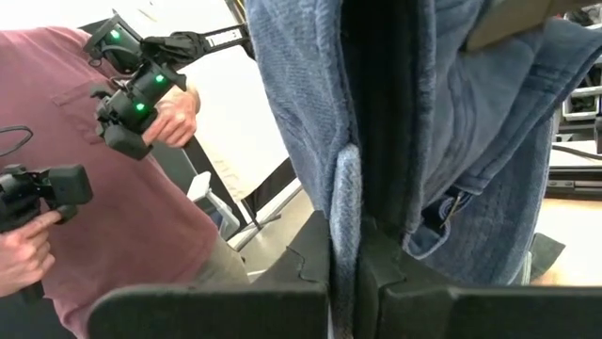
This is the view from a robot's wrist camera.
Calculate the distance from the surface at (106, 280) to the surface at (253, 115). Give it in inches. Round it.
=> about 78 in
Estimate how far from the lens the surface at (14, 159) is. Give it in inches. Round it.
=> about 20 in
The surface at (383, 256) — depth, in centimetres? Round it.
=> about 7 cm
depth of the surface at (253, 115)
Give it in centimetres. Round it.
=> about 246 cm
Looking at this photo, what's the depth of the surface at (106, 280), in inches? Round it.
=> about 24 in
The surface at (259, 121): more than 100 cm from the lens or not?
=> yes
